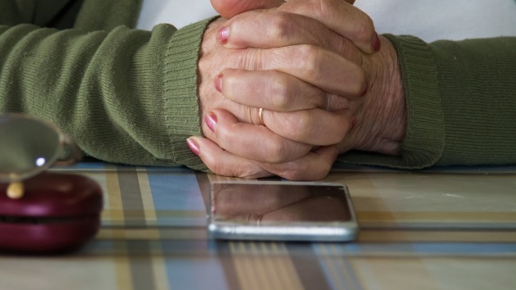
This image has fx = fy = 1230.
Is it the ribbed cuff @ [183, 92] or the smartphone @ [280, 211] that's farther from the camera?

ribbed cuff

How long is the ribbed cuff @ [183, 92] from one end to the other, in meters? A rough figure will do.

0.08

